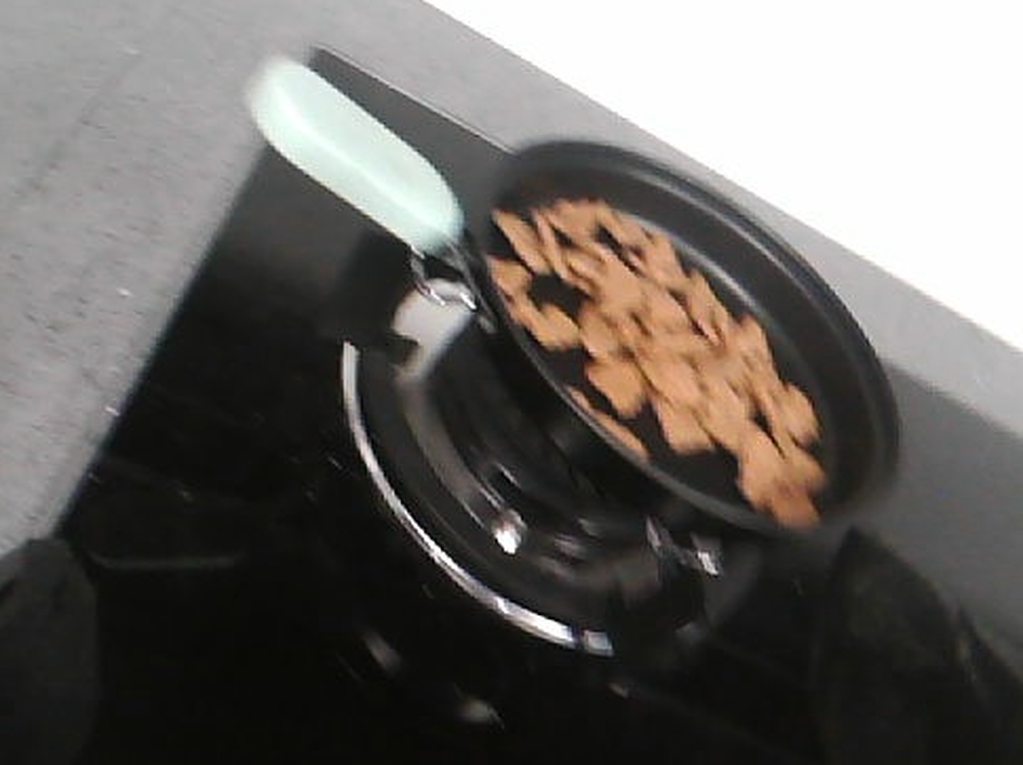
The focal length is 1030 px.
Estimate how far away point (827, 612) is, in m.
0.104
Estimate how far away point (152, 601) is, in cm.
28.9
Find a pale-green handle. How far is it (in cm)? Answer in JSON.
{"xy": [334, 142], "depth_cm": 26.0}
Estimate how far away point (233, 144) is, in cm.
42.5
